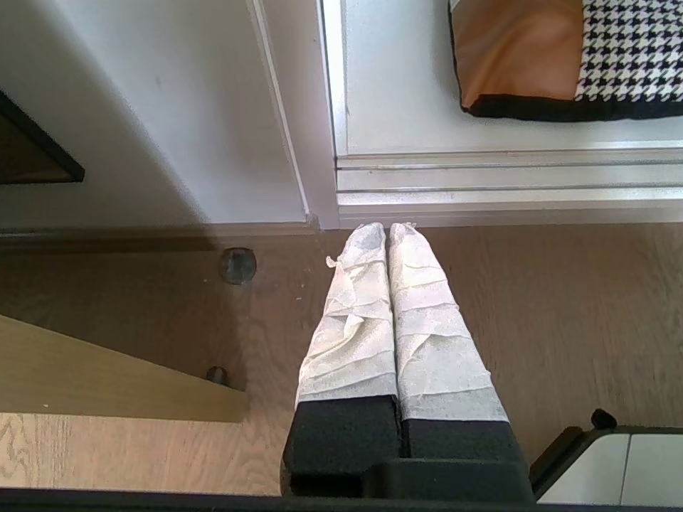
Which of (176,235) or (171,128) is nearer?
(171,128)

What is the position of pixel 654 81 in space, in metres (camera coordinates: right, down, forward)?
(0.447, -0.250, 0.668)

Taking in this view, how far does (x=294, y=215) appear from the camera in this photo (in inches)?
28.07

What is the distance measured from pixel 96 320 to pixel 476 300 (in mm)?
618

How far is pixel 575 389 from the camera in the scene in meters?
0.697

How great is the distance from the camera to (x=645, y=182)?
2.411ft

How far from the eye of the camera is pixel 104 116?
18.81 inches

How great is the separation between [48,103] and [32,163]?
3.91 inches

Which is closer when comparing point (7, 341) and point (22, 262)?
point (7, 341)

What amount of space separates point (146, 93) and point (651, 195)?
73.1 centimetres

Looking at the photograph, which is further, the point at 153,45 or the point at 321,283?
the point at 321,283

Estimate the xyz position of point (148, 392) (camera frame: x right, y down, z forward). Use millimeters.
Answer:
(-155, 110, 368)

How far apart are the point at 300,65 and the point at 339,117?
0.255 m

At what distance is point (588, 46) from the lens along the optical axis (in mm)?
674

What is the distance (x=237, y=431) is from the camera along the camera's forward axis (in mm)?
681

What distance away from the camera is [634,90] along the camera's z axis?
675 millimetres

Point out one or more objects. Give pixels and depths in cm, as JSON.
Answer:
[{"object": "brown wood floor", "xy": [593, 320], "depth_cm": 73.2}, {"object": "silvery door track", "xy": [521, 178], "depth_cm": 74.4}]

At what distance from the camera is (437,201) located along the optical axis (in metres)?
0.735
